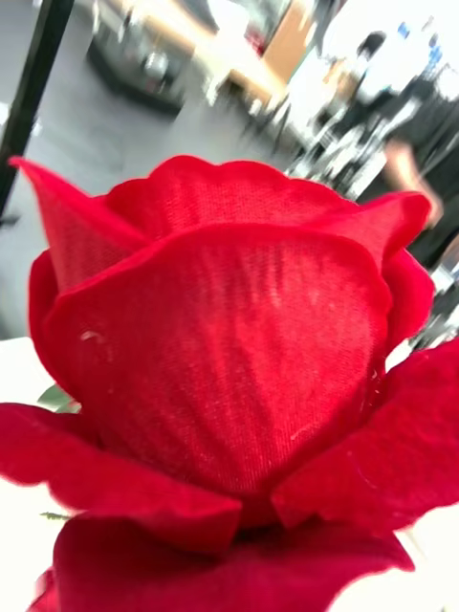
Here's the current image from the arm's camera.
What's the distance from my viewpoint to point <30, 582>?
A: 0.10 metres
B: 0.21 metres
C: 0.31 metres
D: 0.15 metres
C

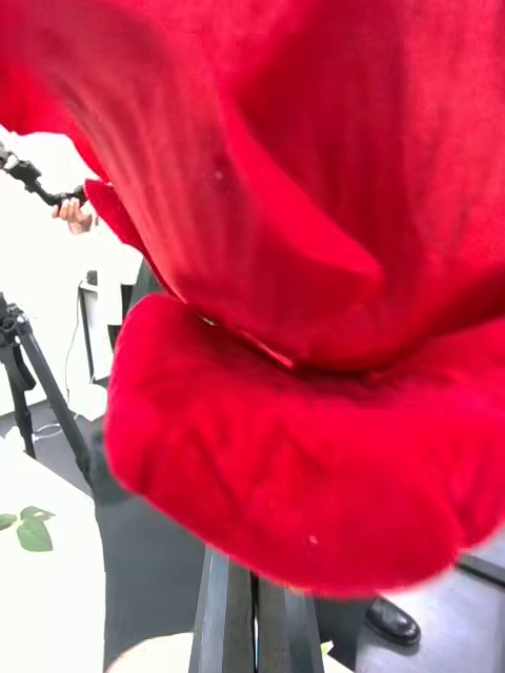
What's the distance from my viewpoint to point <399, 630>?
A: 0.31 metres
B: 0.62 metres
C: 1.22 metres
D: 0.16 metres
C

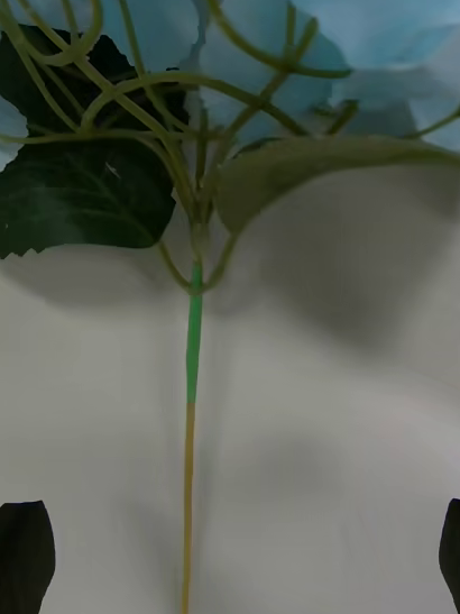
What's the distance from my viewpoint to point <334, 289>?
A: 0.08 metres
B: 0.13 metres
B

